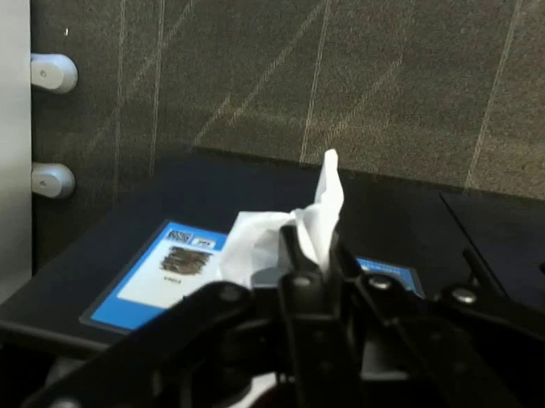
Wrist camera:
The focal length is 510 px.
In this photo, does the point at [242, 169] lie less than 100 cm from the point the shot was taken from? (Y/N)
Y
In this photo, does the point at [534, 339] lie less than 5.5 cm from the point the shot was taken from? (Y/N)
N
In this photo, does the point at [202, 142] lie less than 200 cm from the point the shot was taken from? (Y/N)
Y
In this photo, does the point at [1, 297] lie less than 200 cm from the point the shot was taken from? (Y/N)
Y
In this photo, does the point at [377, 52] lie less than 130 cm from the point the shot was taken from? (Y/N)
Y
